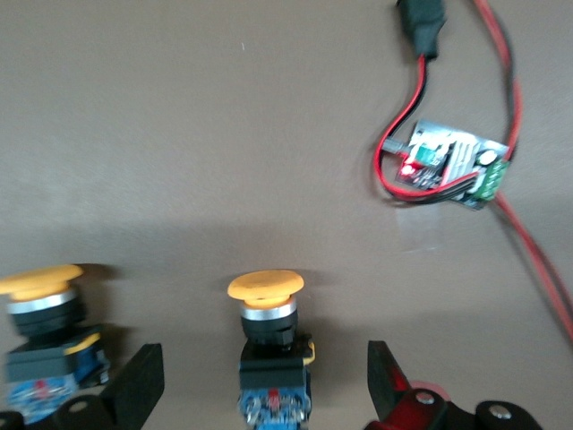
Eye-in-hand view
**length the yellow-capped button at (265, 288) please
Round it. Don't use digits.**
four centimetres

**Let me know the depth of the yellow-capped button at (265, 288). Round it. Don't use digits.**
seventeen centimetres

